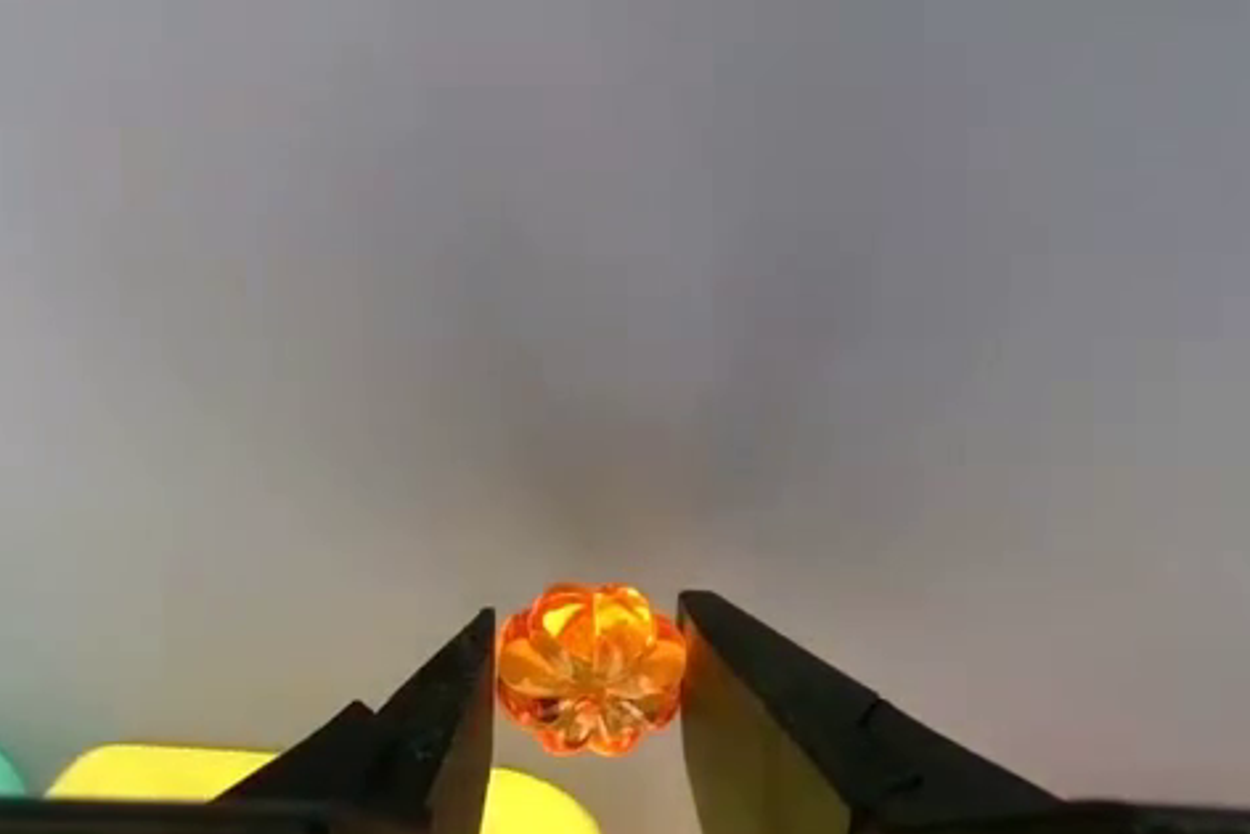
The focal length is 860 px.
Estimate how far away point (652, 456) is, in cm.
10.9
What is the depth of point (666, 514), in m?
0.114
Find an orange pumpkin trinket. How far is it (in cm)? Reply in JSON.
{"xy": [586, 665], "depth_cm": 9.8}
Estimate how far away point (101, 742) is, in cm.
17.8
